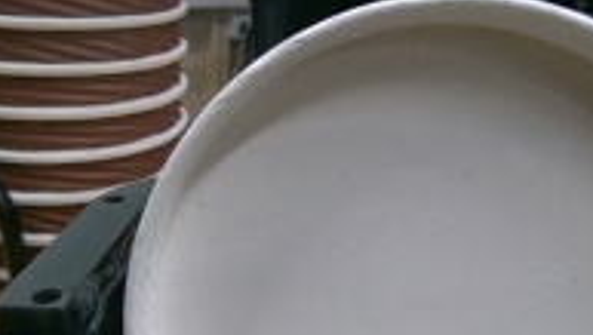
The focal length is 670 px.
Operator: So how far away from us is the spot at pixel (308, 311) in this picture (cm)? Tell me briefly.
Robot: Roughly 8.2 centimeters from the viewpoint.
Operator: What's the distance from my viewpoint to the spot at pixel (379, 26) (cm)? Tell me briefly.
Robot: I'd estimate 7.8 centimeters.
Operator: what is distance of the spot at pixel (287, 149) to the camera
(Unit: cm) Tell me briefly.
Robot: Looks like 8.4 centimeters.
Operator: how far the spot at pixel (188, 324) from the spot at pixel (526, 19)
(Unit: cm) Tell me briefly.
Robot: Close to 5.3 centimeters.
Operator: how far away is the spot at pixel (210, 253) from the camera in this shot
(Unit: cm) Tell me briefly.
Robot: The camera is 8.3 centimeters from the spot at pixel (210, 253).
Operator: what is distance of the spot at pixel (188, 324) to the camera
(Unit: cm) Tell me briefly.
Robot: I'd say 8.1 centimeters.
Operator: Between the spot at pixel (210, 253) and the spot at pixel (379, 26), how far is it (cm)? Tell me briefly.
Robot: 3.4 centimeters or so.
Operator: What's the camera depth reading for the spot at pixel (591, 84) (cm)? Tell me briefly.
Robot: Depth: 7.6 centimeters.
